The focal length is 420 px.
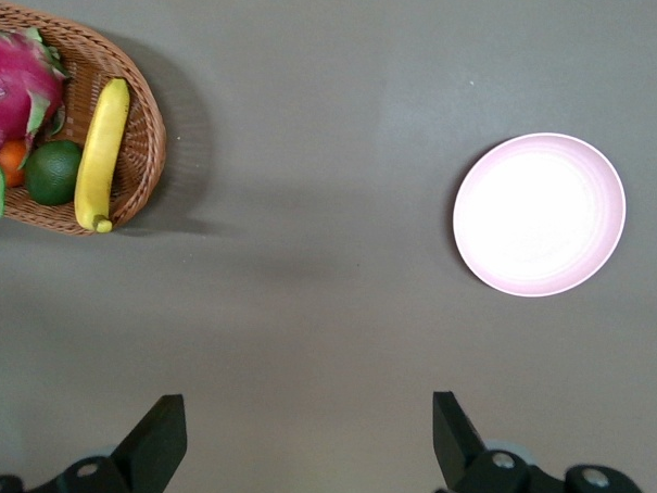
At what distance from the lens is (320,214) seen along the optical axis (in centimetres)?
55.2

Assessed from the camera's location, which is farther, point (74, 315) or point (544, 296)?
point (74, 315)

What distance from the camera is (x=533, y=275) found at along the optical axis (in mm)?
521

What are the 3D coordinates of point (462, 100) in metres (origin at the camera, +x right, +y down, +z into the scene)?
(0.160, -0.175, 0.499)

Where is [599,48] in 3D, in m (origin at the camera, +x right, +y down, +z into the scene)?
(0.310, -0.226, 0.469)

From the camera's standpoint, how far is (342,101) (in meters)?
0.52

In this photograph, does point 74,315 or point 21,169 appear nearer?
point 21,169

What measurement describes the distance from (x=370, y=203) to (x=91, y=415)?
55.2cm

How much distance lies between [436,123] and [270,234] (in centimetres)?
25.4

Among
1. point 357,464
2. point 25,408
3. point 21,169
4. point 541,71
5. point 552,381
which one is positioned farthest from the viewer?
point 25,408

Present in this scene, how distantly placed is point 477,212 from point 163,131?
387 mm

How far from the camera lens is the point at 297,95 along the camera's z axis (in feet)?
1.71

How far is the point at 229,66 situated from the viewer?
0.53 m

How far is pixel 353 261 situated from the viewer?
0.56 meters

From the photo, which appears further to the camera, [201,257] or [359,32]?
[201,257]

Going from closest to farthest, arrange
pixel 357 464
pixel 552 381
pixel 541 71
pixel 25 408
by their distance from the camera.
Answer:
pixel 541 71
pixel 552 381
pixel 357 464
pixel 25 408

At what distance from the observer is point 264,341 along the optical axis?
1.973 ft

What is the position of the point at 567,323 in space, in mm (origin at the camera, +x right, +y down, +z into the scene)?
(314, 101, 542)

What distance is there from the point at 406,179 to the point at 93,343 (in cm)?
52.0

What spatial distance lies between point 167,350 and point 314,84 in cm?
43.0

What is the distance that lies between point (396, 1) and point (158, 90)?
316 mm

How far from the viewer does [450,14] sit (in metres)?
0.48

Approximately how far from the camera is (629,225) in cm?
50.6
